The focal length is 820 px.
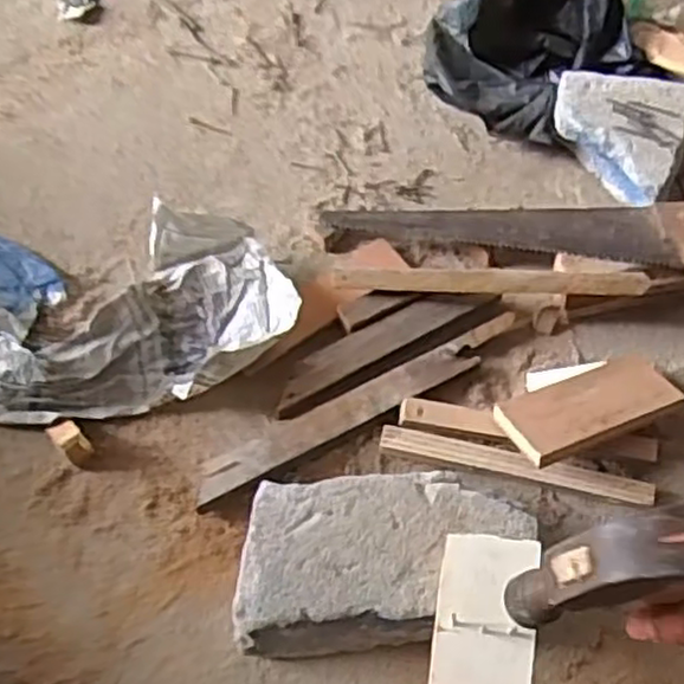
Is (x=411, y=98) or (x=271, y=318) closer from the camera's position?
(x=271, y=318)

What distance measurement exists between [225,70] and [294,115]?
87 mm

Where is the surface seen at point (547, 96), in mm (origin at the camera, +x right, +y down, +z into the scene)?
(193, -224, 787)

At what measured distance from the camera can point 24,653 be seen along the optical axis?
0.599m

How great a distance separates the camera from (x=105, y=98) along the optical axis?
2.850 ft

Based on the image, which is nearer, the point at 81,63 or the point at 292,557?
the point at 292,557

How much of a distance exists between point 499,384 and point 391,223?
17.6 cm

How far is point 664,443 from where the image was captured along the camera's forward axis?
25.92 inches

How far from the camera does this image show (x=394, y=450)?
656mm

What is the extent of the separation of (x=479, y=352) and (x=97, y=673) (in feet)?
1.303

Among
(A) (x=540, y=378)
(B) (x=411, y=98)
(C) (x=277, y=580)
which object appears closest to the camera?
(C) (x=277, y=580)

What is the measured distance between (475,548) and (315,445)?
173 millimetres

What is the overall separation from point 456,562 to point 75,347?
0.351 meters

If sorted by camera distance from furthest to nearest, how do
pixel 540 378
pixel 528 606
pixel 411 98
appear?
pixel 411 98 > pixel 540 378 > pixel 528 606

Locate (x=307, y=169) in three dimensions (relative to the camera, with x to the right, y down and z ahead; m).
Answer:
(-0.029, -0.158, 0.819)

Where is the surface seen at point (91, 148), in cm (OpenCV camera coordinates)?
(-23.0, -17.4, 83.8)

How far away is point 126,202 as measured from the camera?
0.804 metres

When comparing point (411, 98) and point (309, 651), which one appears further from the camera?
point (411, 98)

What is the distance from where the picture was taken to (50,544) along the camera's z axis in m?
0.640

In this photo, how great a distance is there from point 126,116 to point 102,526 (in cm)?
41.2

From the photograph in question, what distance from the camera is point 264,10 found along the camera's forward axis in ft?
3.043

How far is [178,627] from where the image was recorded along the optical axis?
606 millimetres

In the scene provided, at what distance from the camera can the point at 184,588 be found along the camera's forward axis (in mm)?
620
